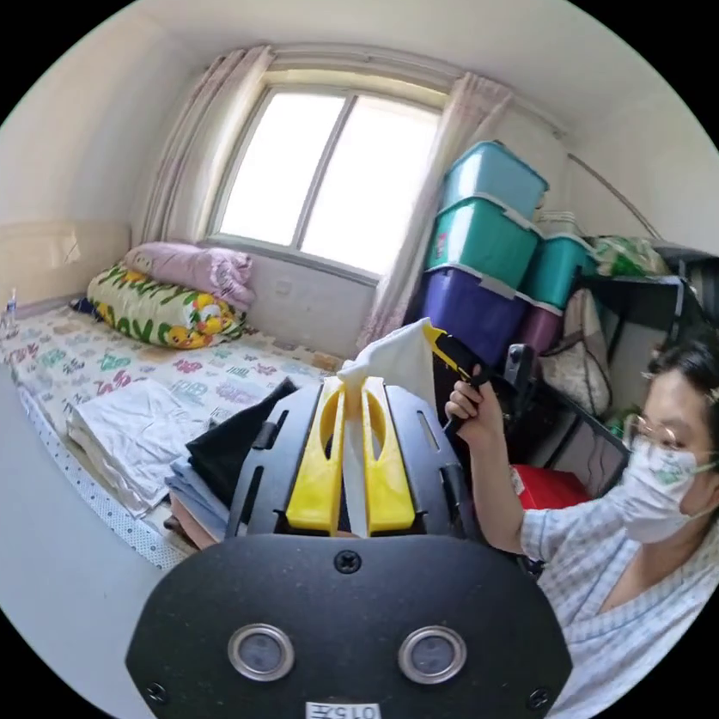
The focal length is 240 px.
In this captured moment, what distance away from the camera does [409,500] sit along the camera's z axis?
0.064m

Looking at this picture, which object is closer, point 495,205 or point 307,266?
point 495,205

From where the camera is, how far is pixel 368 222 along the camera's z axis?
1.501 metres

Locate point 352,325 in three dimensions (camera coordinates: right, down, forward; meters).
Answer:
(-0.043, -0.216, 1.505)

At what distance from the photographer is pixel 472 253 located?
32.44 inches

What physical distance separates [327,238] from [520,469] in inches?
67.03

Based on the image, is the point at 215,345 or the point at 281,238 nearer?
the point at 215,345

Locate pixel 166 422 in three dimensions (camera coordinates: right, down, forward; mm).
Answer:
(-512, 159, 499)

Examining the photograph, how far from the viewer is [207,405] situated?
0.692m

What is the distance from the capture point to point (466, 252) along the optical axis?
0.830 meters

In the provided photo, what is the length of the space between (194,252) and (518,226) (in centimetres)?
153.9

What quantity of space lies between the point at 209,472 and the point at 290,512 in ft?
1.108

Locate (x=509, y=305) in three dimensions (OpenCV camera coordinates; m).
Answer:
(0.598, -0.221, 0.842)

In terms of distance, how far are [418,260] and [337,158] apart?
1045 millimetres

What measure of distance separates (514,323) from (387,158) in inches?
55.62

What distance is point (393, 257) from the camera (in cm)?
126.1

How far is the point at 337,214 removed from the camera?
59.15 inches

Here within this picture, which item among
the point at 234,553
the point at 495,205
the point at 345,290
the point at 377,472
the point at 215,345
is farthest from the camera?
the point at 345,290

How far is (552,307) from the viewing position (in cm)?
77.6

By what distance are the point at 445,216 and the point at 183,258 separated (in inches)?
53.58

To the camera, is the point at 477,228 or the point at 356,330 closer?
the point at 477,228

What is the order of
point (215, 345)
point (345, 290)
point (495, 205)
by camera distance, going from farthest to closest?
point (345, 290) > point (215, 345) > point (495, 205)

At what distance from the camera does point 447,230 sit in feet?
3.272
